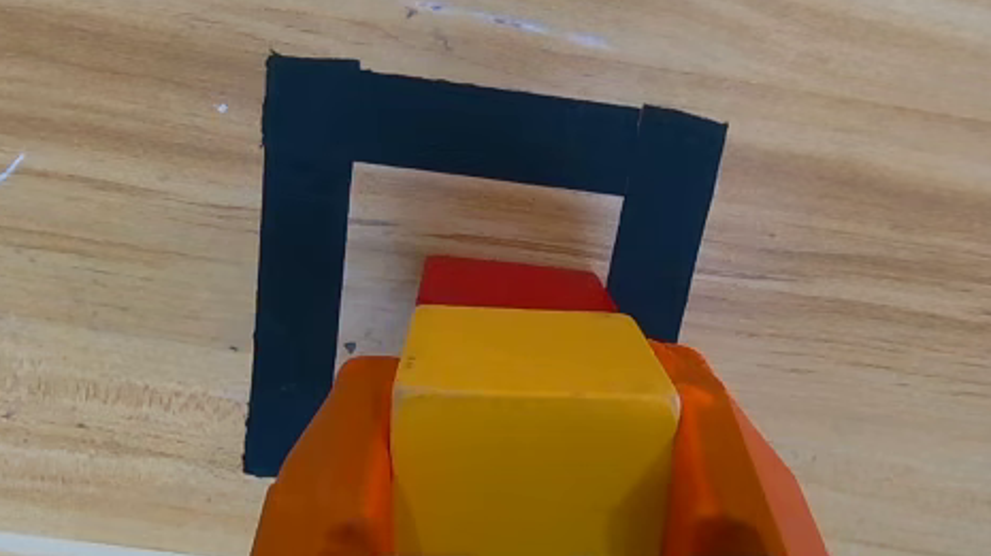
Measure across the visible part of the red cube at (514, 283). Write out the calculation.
Actual size ≈ 3.9 cm
Opposite edges: (423, 280), (602, 287)
Apparent size = √((602 − 423)² + (287 − 280)²) = 179 px
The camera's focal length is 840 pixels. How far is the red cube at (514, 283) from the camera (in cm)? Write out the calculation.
Distance from the camera = focal length × actual size / apparent size = 840 × 3.9 / 179 = 18.3 cm
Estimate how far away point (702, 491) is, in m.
0.10
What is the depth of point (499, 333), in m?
0.13
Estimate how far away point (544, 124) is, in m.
0.19
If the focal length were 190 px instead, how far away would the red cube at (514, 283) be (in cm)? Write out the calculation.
Distance from the camera = focal length × actual size / apparent size = 190 × 3.9 / 179 = 4.1 cm
